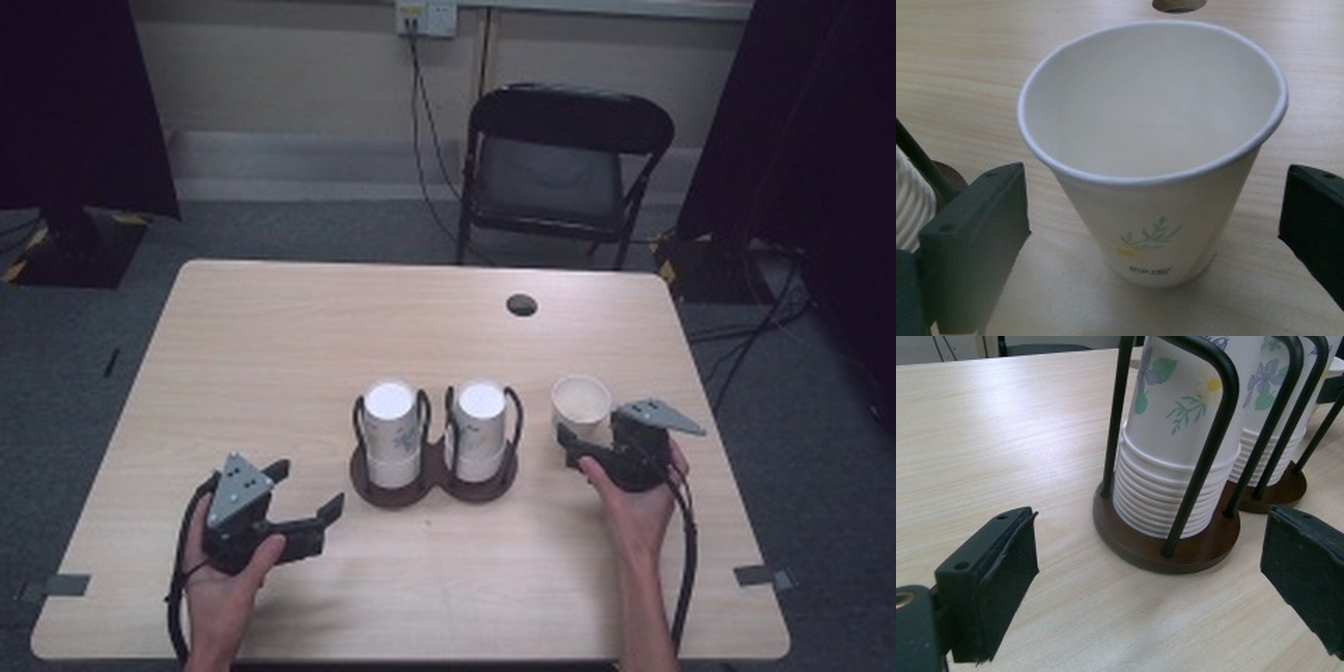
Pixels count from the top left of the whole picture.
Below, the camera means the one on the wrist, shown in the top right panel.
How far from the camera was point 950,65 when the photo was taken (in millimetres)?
282

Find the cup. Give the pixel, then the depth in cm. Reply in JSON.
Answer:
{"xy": [1160, 240], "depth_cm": 9.8}

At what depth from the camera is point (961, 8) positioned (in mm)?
362

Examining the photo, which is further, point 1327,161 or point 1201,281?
point 1327,161

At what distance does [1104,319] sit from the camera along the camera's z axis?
0.132 m

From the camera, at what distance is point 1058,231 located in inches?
6.35

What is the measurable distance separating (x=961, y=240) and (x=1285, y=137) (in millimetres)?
171

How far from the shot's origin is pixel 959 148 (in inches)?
8.31

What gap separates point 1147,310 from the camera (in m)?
0.132

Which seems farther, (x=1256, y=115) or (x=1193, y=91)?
(x=1193, y=91)

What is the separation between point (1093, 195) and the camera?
0.273 feet

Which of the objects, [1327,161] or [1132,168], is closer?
[1132,168]

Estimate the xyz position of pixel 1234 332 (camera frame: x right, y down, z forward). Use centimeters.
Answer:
(4.1, 5.9, 12.3)

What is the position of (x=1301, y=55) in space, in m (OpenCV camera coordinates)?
(0.124, -0.077, 0.230)

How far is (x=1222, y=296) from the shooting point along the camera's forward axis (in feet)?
0.434

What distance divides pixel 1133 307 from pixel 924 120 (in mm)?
194

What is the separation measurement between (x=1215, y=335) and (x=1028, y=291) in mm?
76

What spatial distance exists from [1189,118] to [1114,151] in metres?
0.032
